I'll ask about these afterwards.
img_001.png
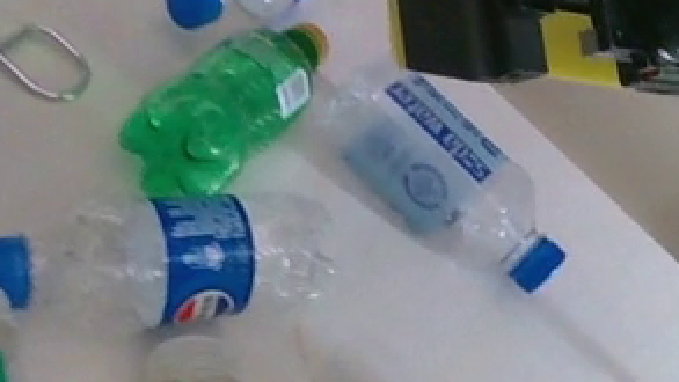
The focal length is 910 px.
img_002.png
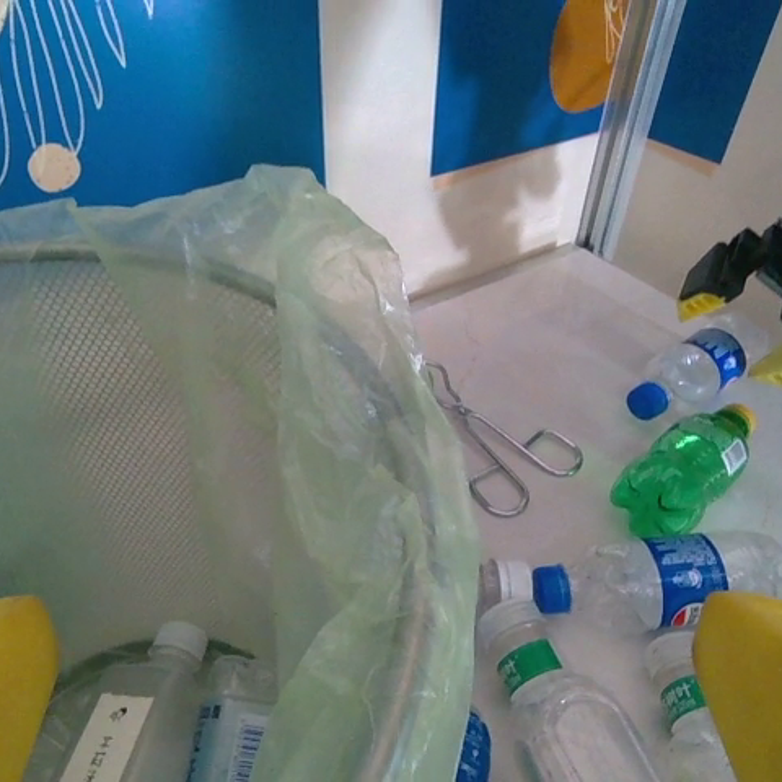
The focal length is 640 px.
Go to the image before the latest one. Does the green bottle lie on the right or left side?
left
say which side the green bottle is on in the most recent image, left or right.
right
